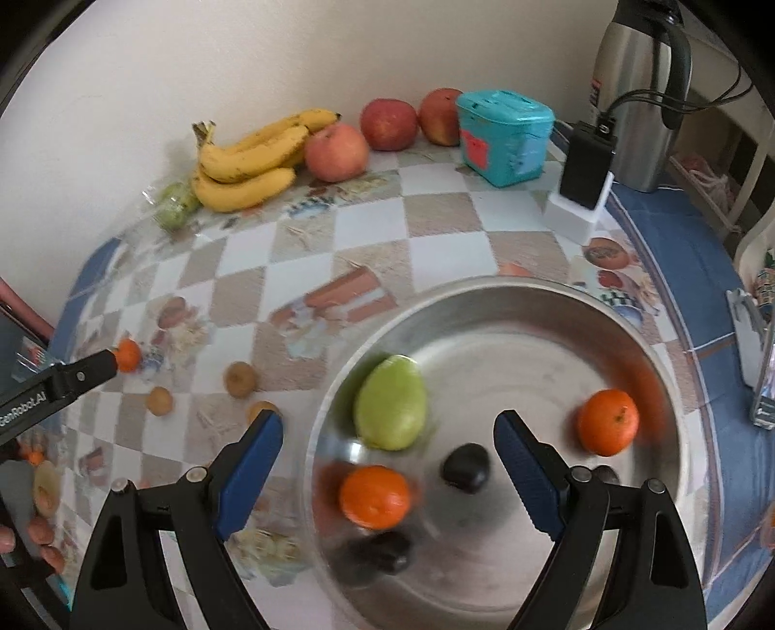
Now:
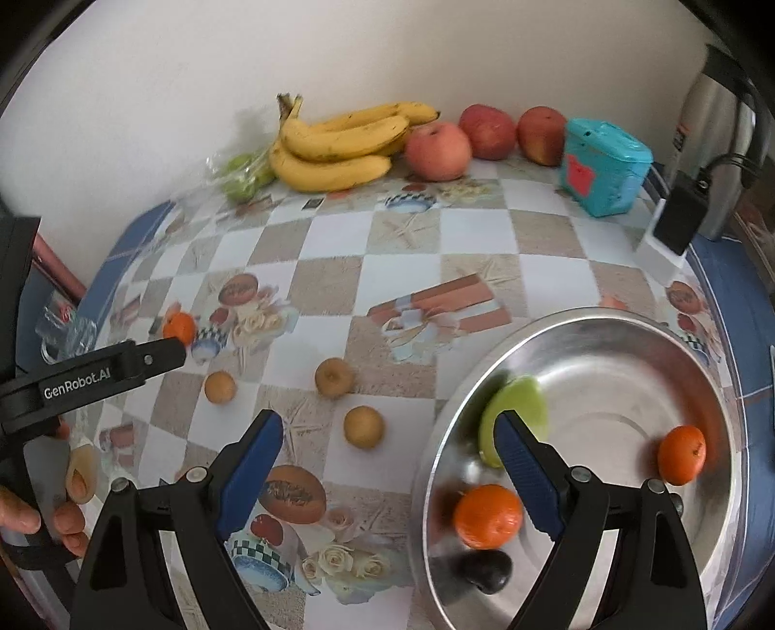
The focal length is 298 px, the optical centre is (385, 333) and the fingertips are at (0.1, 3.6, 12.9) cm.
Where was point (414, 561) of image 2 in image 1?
[305, 539]
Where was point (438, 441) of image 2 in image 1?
[312, 427]
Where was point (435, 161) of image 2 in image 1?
[330, 163]
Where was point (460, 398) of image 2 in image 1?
[329, 384]
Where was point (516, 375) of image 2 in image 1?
[390, 357]
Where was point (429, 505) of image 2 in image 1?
[312, 488]
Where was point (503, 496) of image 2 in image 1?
[387, 476]
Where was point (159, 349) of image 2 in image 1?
[89, 365]
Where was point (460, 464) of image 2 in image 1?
[343, 447]
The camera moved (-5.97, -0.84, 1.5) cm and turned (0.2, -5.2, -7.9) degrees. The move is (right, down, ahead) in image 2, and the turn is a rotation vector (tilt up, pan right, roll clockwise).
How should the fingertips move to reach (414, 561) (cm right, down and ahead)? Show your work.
Same point in image 1: (305, 539)
Lens distortion: too large to triangulate
Estimated depth ~ 11.4 cm
Right of the camera ~ 1.4 cm
Down from the camera ~ 11.2 cm
From the fingertips = (right, down, depth) - fingertips = (1.4, 11.2, 11.4) - (0.1, 3.6, 12.9) = (1.3, 7.6, -1.5) cm
Between the fingers? no
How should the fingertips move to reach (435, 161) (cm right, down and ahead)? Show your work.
Same point in image 1: (330, 163)
Lens distortion: too large to triangulate
Estimated depth ~ 26.6 cm
Right of the camera ~ 5.1 cm
Down from the camera ~ -17.7 cm
From the fingertips = (right, down, depth) - fingertips = (5.1, -17.7, 26.6) - (0.1, 3.6, 12.9) = (5.0, -21.3, 13.7) cm
Between the fingers? no
